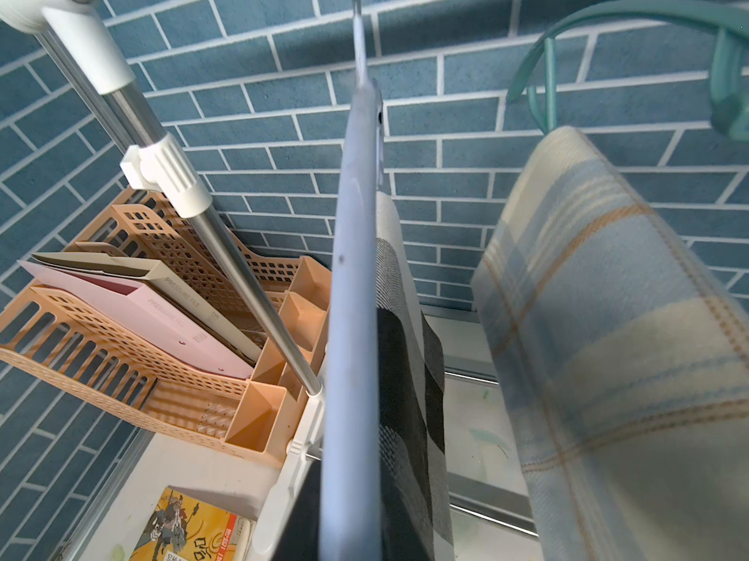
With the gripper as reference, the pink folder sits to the left.
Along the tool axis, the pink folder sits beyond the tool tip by 232 mm.
